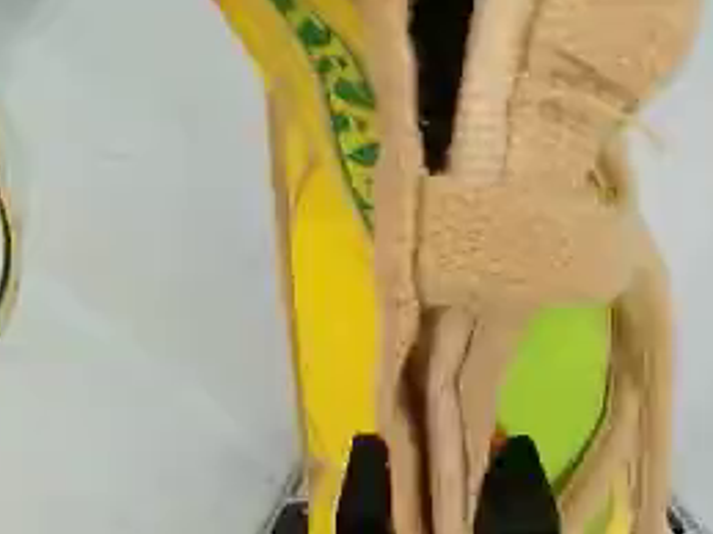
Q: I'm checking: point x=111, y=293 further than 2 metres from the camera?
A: no
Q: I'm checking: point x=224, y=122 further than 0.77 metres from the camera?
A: yes
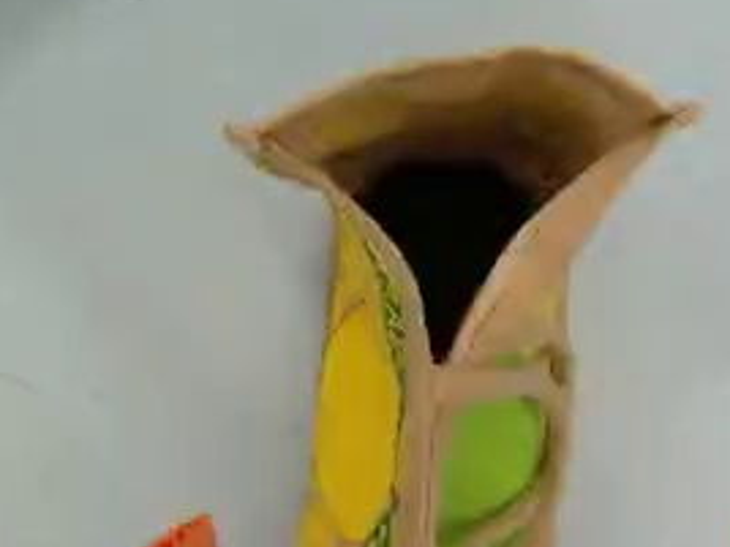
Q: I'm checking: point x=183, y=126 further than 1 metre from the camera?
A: no
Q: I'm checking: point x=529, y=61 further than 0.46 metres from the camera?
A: no
